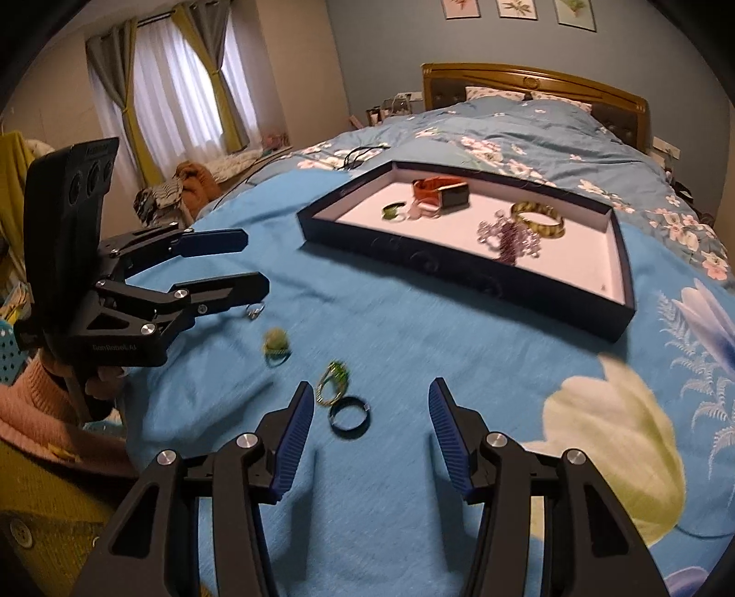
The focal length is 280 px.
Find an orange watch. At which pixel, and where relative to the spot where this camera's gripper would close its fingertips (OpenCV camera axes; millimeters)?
[439, 191], offset (72, -169, 139)

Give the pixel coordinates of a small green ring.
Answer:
(393, 211)

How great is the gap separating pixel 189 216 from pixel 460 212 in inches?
79.79

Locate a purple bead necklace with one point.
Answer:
(508,237)

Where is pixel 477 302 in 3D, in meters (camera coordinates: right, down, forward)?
(0.075, -0.011, 0.186)

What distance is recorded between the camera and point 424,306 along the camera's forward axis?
7.54 inches

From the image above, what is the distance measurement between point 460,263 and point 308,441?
0.15 meters

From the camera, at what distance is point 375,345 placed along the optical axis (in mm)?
175

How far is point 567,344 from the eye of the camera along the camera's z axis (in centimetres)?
14.8

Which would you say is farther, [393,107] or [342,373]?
[393,107]

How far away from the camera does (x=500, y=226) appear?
0.767ft

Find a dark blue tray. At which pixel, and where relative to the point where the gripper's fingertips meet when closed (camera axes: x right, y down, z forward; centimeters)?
(460, 271), offset (6.3, -6.9, 6.1)

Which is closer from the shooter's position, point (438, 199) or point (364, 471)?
point (364, 471)

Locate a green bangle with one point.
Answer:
[540,219]

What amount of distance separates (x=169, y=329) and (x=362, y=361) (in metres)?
0.11

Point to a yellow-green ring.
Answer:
(276, 347)

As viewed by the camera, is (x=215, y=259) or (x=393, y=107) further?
(x=393, y=107)

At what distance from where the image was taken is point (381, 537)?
9.8cm

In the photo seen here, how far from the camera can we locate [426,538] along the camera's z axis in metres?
0.09

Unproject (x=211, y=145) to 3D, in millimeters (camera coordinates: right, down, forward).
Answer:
(-1413, -1545, 1888)

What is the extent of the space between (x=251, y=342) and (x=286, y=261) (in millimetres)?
100

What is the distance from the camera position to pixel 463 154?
563 mm

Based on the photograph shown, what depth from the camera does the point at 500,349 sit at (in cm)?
15.7
